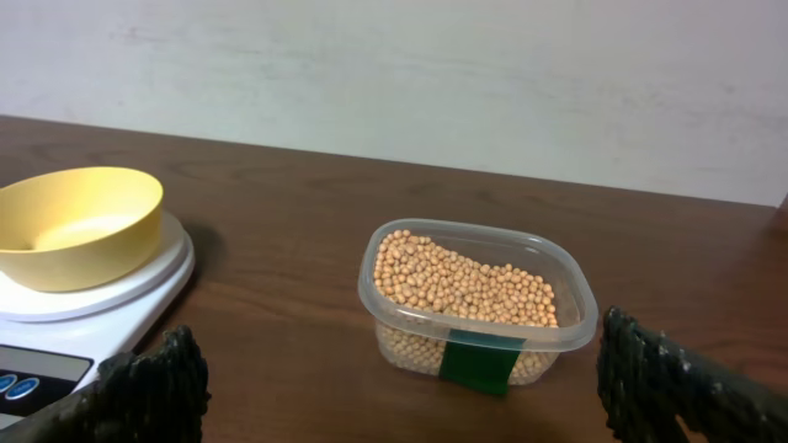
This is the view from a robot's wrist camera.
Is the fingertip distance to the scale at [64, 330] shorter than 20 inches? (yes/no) Yes.
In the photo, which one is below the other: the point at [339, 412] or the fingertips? The point at [339, 412].
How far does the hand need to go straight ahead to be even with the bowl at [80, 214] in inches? ~9.1 inches.
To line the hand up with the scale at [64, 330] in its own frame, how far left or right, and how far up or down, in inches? Left by 8.8 inches, down by 4.3 inches.
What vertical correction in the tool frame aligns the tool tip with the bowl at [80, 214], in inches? Down by 2.5 inches.
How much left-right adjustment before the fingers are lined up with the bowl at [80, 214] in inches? Left by 10.3 inches.
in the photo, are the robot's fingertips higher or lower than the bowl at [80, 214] Lower.
